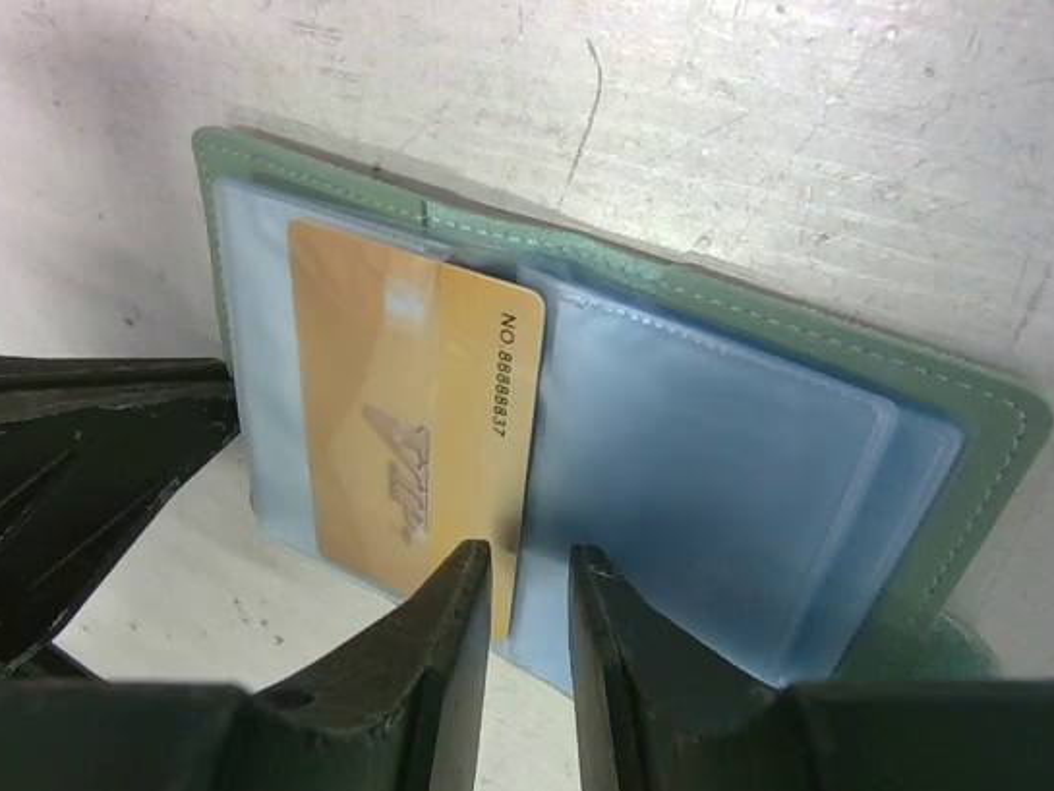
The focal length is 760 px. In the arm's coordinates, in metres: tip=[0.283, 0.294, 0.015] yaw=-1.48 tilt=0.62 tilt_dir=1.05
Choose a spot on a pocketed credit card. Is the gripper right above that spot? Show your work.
Pocketed credit card: at (420, 349)
Where the gripper would land: (543, 542)
Error right in the picture ≈ -0.026 m
Error up in the picture ≈ 0.037 m
Picture right, in the arm's axes = (cos(yaw), sin(yaw)) = (cos(-1.48), sin(-1.48)) = (0.091, -0.996)
Picture up, in the arm's axes = (-sin(yaw), cos(yaw)) = (0.996, 0.091)
Move = error right · picture right + error up · picture up = -0.026 · (0.091, -0.996) + 0.037 · (0.996, 0.091) = (0.034, 0.029) m
Target = tip + move = (0.283, 0.294) + (0.034, 0.029) = (0.317, 0.323) m
Distance to move = √(0.034² + 0.029²) = 0.045 m
Lined up (within 0.02 m)? 0.045 ≥ 0.02, so no
